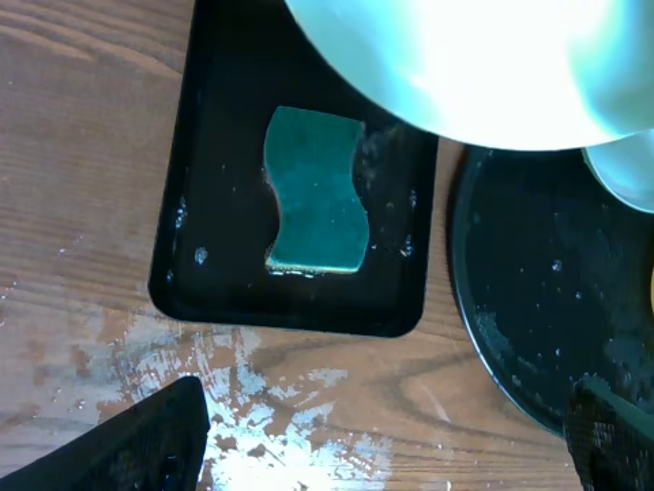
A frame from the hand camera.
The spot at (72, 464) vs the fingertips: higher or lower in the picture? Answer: lower
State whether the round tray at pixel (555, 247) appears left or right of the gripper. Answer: right
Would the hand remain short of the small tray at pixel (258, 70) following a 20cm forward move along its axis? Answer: yes
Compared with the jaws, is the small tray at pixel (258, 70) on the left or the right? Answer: left
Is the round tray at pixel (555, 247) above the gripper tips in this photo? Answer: yes
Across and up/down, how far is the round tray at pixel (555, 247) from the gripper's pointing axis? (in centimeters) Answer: right 15.1cm, down 10.6cm
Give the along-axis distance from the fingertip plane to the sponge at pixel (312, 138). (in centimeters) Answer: approx. 26.0cm
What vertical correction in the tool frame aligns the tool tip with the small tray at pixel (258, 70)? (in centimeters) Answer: up 4.4cm
